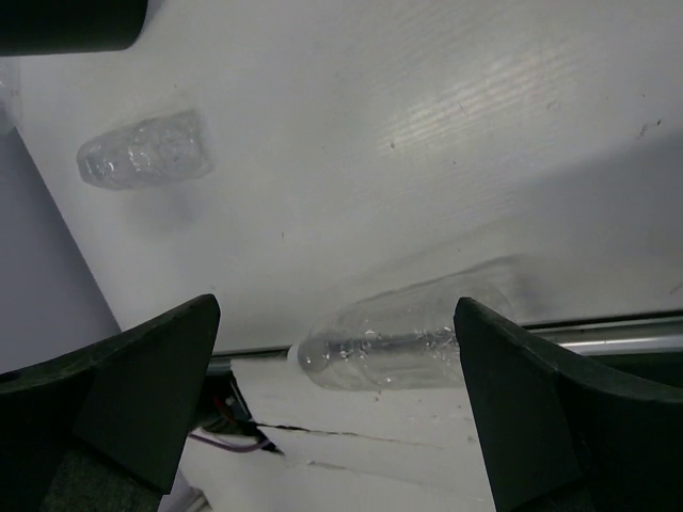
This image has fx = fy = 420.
### What's the camera depth reading for the spot at x=134, y=462 (centimeters)? Leave out the unit.
10

### Measure how far the spot at x=157, y=330 and the spot at x=134, y=462 are from each other. Give it in centimeters. Leave out the unit.
3

### Relative to the spot at x=256, y=189, how far back does the spot at x=149, y=254 sit (centimeters)? Leave out the unit.
19

### What is the distance between the spot at x=149, y=254 and the spot at x=520, y=50, measured point to point (centimeters)? Leave out the unit.
52

### Measure the straight-line distance from the spot at x=324, y=207 to the spot at x=132, y=210. Give it in centimeters. Leave out the unit.
35

